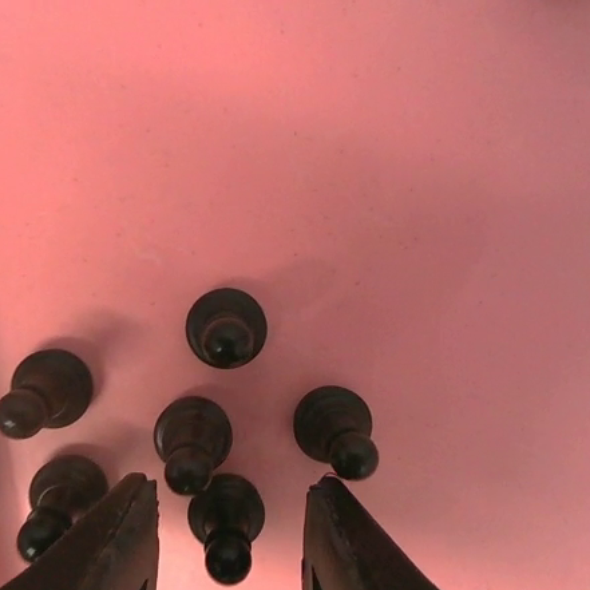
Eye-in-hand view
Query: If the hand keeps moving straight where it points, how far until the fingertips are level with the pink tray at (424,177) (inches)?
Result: Along the gripper's pointing direction, the pink tray at (424,177) lies ahead of the fingertips by 1.4 inches.
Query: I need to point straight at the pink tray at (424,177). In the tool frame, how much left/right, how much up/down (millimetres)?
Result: Aligning the claw with the pink tray at (424,177) in the gripper's own frame takes 37 millimetres right and 53 millimetres up.
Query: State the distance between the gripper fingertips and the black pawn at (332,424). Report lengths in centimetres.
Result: The Euclidean distance from the gripper fingertips to the black pawn at (332,424) is 2.3 centimetres.
